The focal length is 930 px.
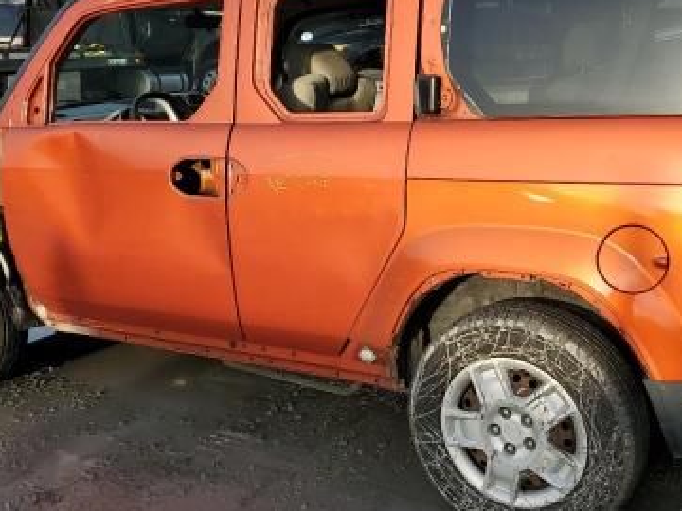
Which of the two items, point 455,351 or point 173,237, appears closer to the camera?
point 455,351

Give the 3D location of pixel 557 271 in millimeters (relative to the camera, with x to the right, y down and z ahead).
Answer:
(638, 47, 2717)

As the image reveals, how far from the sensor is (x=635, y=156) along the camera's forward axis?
2.57 metres

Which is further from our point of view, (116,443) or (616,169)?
(116,443)

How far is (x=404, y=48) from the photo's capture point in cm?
304

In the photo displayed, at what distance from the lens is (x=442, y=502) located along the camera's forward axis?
330cm

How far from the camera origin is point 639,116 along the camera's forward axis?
103 inches

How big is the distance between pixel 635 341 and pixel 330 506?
1.26m

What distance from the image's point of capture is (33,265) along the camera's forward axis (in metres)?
4.18

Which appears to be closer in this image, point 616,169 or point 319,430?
point 616,169

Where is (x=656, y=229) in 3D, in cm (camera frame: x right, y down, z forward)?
(88, -7, 257)

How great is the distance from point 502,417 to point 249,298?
107 cm

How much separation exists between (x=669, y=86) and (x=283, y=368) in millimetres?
1789

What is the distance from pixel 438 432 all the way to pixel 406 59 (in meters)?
1.23

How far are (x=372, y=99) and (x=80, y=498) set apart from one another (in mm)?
1801

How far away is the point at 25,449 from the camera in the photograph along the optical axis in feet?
12.8

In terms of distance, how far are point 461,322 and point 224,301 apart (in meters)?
1.01

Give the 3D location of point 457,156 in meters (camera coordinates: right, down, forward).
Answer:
(0.36, -0.31, 2.88)

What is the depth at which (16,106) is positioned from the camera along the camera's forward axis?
13.6 ft

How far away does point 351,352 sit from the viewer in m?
3.33

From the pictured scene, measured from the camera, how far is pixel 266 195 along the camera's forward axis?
3.32 meters
